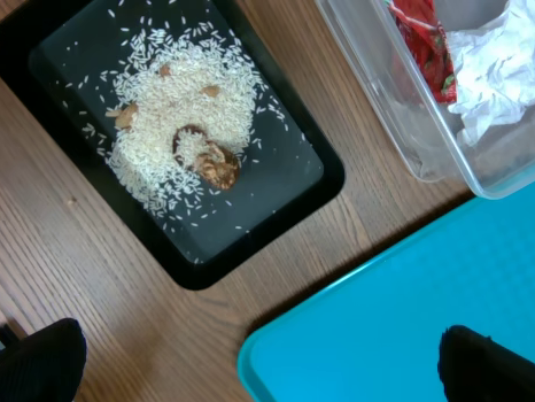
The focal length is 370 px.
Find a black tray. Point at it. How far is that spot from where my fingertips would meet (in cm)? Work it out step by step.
Where the fingertips would meet: at (261, 340), depth ≈ 9.5 cm
Black tray: at (54, 44), depth ≈ 32.1 cm
Ahead = object depth - fingertip depth = 32.1 - 9.5 = 22.6 cm
Right of the fingertips ≈ -18.2 cm
Down from the fingertips ≈ -17.6 cm
Straight-line distance = √(ahead² + right² + down²) = √(22.6² + (-18.2)² + (-17.6)²) = 33.9 cm
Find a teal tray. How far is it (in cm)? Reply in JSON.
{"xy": [509, 270], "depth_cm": 40.6}
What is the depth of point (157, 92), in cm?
33.4
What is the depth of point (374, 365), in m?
0.42
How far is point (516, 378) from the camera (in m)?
0.07
